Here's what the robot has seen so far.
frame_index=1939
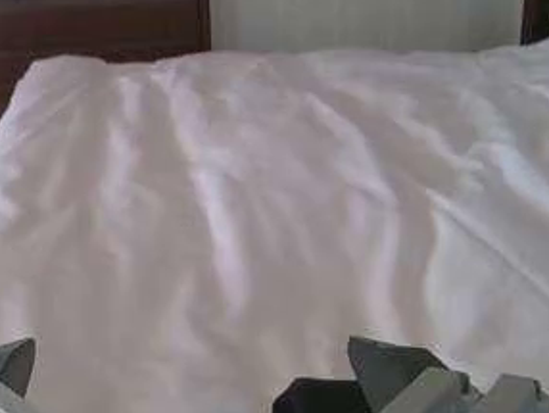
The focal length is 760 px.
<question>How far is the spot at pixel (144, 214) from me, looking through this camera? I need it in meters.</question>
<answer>0.71</answer>
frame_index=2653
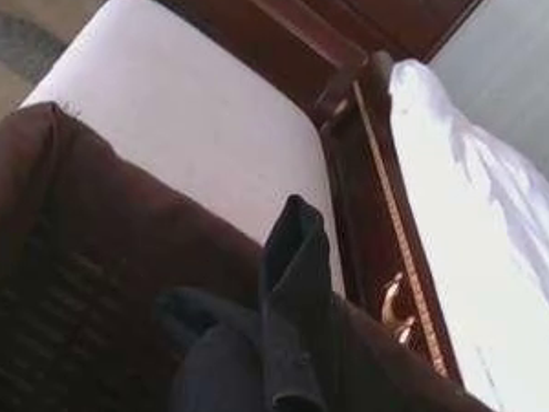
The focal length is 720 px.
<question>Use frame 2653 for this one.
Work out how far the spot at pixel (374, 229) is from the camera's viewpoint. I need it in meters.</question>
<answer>1.19</answer>
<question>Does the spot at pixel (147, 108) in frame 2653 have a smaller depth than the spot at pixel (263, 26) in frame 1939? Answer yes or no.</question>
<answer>Yes</answer>
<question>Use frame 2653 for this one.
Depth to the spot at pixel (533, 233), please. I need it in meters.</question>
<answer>1.07</answer>
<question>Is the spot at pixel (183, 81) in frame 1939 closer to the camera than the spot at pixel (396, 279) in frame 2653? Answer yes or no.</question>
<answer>No</answer>
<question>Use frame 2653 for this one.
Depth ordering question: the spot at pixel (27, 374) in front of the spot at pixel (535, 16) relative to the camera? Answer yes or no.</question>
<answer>Yes</answer>
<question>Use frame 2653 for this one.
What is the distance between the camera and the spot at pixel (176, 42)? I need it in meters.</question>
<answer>1.27</answer>
